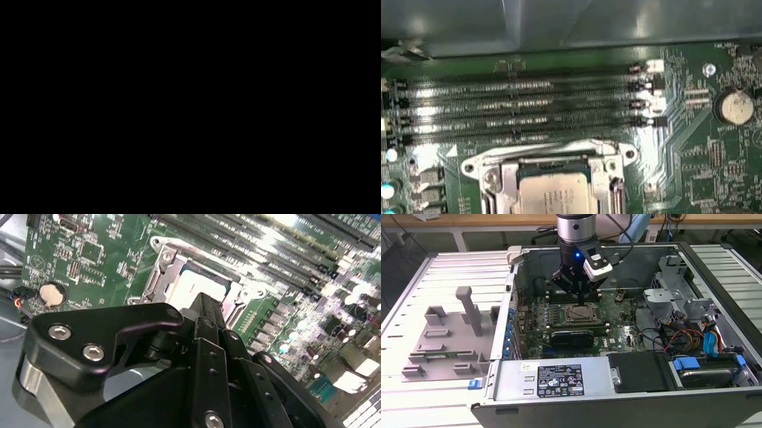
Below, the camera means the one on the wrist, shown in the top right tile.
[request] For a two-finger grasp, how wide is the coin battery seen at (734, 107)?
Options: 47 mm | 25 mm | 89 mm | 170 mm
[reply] 25 mm
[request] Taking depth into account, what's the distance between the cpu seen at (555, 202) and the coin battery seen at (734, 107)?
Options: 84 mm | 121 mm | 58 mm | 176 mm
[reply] 121 mm
